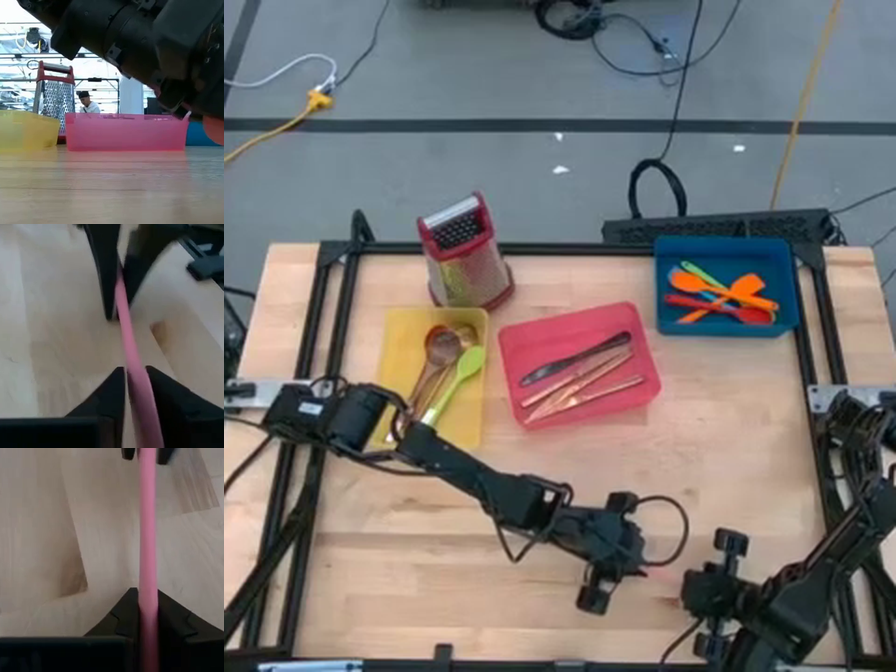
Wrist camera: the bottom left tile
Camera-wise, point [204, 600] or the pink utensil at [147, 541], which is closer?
The pink utensil at [147, 541], I think.
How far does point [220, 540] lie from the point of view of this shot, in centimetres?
The depth is 13.1 centimetres.
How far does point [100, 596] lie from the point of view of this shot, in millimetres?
About 109 millimetres from the camera.
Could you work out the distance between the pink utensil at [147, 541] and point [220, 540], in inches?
Approximately 2.9 inches.
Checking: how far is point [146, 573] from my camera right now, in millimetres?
Its depth is about 81 millimetres.
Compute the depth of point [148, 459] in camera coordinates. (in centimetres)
It's 9.2 centimetres away.
